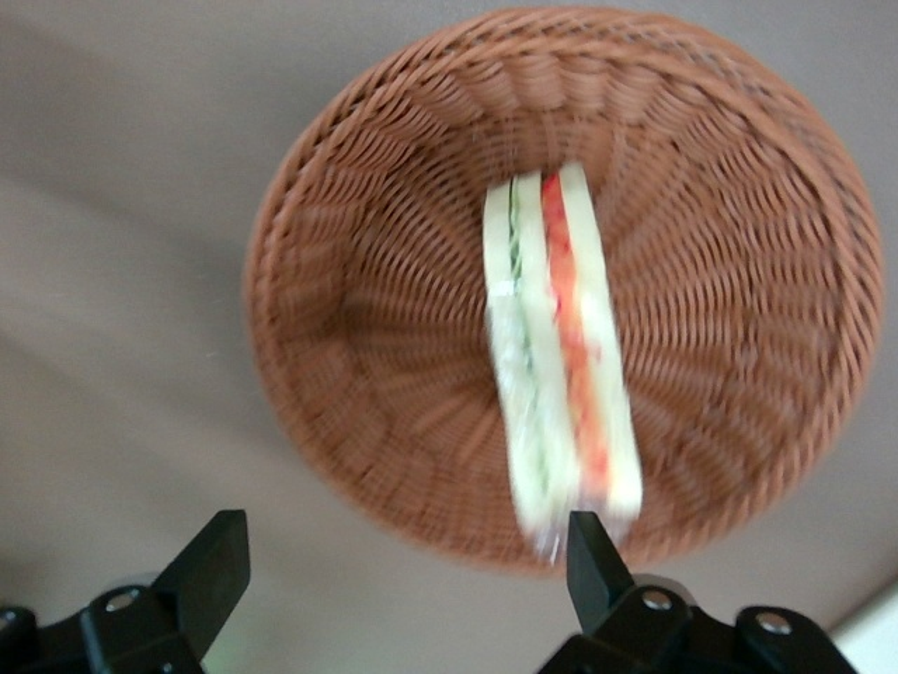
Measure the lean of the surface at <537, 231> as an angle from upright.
Around 42°.
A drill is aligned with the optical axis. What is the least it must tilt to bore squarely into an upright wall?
Around 63°.
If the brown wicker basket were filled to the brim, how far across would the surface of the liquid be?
Around 27.2 cm.
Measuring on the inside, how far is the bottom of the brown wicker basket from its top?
Around 4.8 cm.
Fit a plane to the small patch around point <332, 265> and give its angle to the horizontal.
Around 60°.
